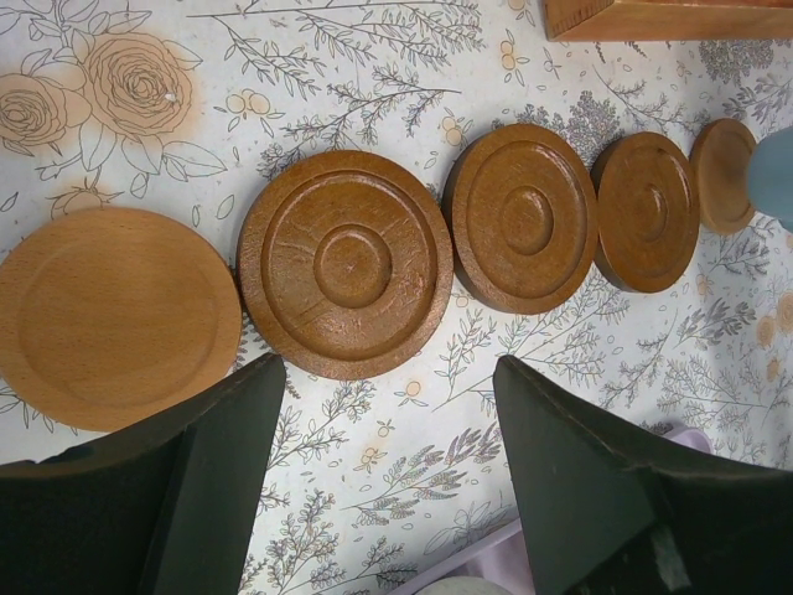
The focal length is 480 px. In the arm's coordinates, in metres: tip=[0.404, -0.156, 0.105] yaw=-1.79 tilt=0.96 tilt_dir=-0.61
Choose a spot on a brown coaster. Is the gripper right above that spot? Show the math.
Brown coaster: at (345, 247)
Spot straight below the gripper: (305, 341)
Offset right in the picture ≈ 0.021 m
Offset up in the picture ≈ 0.045 m
Picture right, in the arm's axes = (cos(yaw), sin(yaw)) = (cos(-1.79), sin(-1.79)) = (-0.217, -0.976)
Picture up, in the arm's axes = (-sin(yaw), cos(yaw)) = (0.976, -0.217)
Move = offset right * picture right + offset up * picture up = 0.021 * (-0.217, -0.976) + 0.045 * (0.976, -0.217) = (0.039, -0.030) m
New position = tip + move = (0.404, -0.156) + (0.039, -0.030) = (0.443, -0.186) m
Length of the move = sqrt(0.039^2 + (-0.030)^2) = 0.049 m
Lined up (within 0.02 m)? 0.049 >= 0.02, so no
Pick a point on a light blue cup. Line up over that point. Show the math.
Light blue cup: at (770, 179)
Spot straight below the gripper: (305, 341)
Offset right in the picture ≈ 0.315 m
Offset up in the picture ≈ 0.103 m
Picture right, in the arm's axes = (cos(yaw), sin(yaw)) = (cos(-1.79), sin(-1.79)) = (-0.217, -0.976)
Picture up, in the arm's axes = (-sin(yaw), cos(yaw)) = (0.976, -0.217)
Move = offset right * picture right + offset up * picture up = 0.315 * (-0.217, -0.976) + 0.103 * (0.976, -0.217) = (0.032, -0.330) m
New position = tip + move = (0.404, -0.156) + (0.032, -0.330) = (0.436, -0.486) m
Length of the move = sqrt(0.032^2 + (-0.330)^2) = 0.332 m
Lined up before the move (within 0.02 m)? 0.332 >= 0.02, so no
